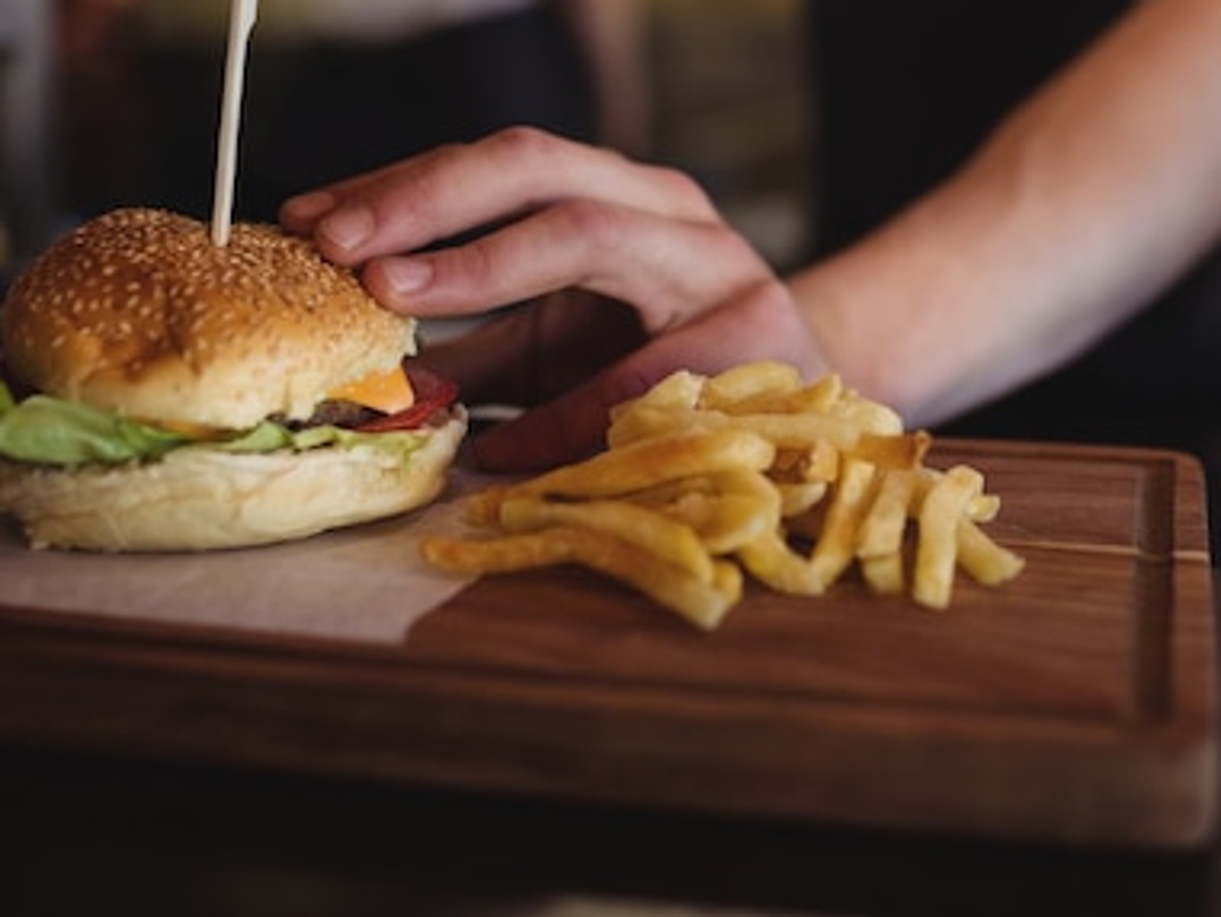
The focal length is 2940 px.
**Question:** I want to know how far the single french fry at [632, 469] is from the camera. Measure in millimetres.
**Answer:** Depth: 691 mm.

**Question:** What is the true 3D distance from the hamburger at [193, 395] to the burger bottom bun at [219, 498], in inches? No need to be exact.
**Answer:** Around 1 in, point to point.

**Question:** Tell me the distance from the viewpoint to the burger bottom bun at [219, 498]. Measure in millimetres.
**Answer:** Estimated at 706 mm.

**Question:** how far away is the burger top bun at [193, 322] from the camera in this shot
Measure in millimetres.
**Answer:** Its depth is about 726 mm.

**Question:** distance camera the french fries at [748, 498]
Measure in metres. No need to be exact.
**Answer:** 0.67 m, roughly.

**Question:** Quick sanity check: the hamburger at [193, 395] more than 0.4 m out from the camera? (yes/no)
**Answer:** Yes.

